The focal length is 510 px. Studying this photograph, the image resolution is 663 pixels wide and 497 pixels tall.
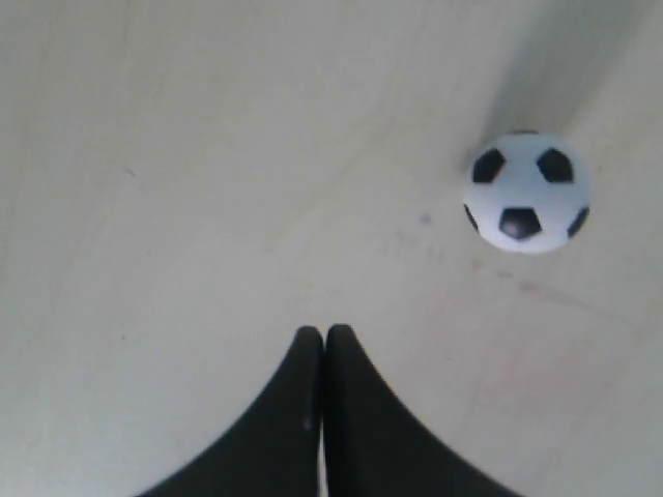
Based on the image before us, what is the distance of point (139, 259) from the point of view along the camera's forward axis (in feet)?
0.511

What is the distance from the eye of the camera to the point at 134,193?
0.487 feet

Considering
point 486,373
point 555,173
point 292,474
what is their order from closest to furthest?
point 292,474, point 555,173, point 486,373

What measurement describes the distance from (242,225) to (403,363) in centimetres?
8.1

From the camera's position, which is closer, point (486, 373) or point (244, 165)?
point (244, 165)

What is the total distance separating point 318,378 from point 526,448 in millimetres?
168

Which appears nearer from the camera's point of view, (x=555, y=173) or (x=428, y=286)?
(x=555, y=173)

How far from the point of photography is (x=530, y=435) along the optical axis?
0.217 m

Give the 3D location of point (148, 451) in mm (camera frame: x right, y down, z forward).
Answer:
(-64, 79, 183)

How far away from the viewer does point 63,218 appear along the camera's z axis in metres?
0.147

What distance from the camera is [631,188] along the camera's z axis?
181 mm

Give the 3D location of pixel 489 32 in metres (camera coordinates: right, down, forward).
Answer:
(0.047, -0.058, 0.151)

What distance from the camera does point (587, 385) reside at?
21.3cm

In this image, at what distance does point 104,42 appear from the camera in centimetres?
13.3

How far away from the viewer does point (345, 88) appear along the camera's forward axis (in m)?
0.149

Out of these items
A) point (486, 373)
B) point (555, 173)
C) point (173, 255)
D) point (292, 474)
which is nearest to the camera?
point (292, 474)

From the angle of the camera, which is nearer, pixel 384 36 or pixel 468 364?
pixel 384 36

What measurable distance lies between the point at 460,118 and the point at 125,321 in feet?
0.404

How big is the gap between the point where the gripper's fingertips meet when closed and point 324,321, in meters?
0.057

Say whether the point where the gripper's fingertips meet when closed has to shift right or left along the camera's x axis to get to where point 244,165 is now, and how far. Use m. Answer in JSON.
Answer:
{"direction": "left", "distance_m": 0.025}

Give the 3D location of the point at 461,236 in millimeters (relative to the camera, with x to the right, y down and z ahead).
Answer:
(45, 3, 175)

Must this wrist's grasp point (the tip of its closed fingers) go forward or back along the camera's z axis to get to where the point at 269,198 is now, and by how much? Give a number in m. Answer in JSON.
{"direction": "forward", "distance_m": 0.037}

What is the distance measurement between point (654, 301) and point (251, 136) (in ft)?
0.557

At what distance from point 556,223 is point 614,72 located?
0.062 metres

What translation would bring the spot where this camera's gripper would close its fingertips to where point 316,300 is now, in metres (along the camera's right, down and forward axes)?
(-0.004, -0.007, 0.053)

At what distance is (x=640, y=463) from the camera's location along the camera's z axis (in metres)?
0.240

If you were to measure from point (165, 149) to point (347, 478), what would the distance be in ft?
0.359
